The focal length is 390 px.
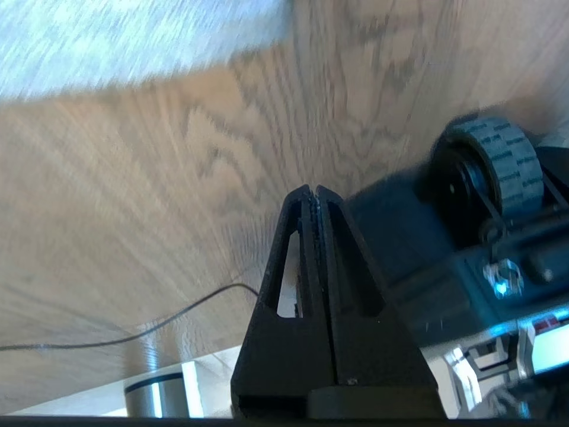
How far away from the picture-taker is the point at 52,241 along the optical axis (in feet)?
1.450

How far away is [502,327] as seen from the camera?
358mm

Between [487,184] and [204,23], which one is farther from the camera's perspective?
[487,184]

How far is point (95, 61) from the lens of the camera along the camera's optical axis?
10.27 inches

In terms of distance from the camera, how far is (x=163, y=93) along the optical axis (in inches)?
12.65

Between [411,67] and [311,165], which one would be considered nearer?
[411,67]

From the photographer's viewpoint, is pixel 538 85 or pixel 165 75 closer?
pixel 165 75

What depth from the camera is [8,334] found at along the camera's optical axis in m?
0.635

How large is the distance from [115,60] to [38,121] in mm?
95

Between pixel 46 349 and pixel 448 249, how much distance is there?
757mm

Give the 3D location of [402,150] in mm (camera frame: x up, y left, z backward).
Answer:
(83, -157, -512)

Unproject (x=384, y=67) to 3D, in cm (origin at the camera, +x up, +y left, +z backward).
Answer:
(14.1, -9.7, -37.5)

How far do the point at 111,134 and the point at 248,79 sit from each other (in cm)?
13.1

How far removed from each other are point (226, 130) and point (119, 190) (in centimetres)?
13.2

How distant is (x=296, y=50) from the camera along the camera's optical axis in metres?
0.326

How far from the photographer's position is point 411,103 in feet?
1.422

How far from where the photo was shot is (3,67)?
24.8cm

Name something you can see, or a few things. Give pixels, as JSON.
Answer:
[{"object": "thin dark cable", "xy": [77, 343]}]
